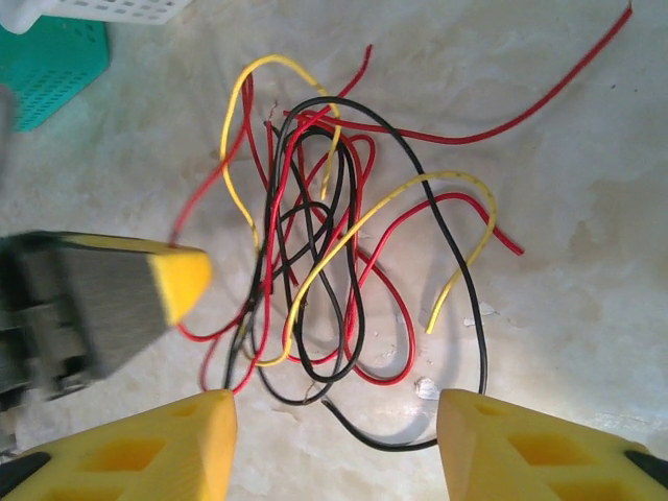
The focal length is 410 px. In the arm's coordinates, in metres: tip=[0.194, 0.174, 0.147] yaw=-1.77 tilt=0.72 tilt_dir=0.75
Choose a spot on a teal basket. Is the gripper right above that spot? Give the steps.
Teal basket: at (52, 62)
Spot straight below the gripper: (493, 311)
Gap right in the image ~ -0.343 m
Gap up in the image ~ 0.182 m
Image right, in the arm's axes = (cos(yaw), sin(yaw)) = (cos(-1.77), sin(-1.77)) = (-0.198, -0.980)
Image up, in the arm's axes = (-sin(yaw), cos(yaw)) = (0.980, -0.198)
Move = gap right * image right + gap up * image up = -0.343 * (-0.198, -0.980) + 0.182 * (0.980, -0.198) = (0.246, 0.300) m
New position = tip + move = (0.194, 0.174) + (0.246, 0.300) = (0.440, 0.474) m
Distance to move = sqrt(0.246**2 + 0.300**2) = 0.388 m
Lined up (within 0.02 m)? 0.388 >= 0.02, so no
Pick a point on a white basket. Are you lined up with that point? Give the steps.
White basket: at (153, 16)
Spot straight below the gripper: (493, 311)
Gap right in the image ~ -0.244 m
Gap up in the image ~ 0.204 m
Image right, in the arm's axes = (cos(yaw), sin(yaw)) = (cos(-1.77), sin(-1.77)) = (-0.198, -0.980)
Image up, in the arm's axes = (-sin(yaw), cos(yaw)) = (0.980, -0.198)
Move = gap right * image right + gap up * image up = -0.244 * (-0.198, -0.980) + 0.204 * (0.980, -0.198) = (0.248, 0.199) m
New position = tip + move = (0.194, 0.174) + (0.248, 0.199) = (0.442, 0.373) m
Distance to move = sqrt(0.248**2 + 0.199**2) = 0.318 m
Lined up (within 0.02 m)? 0.318 >= 0.02, so no
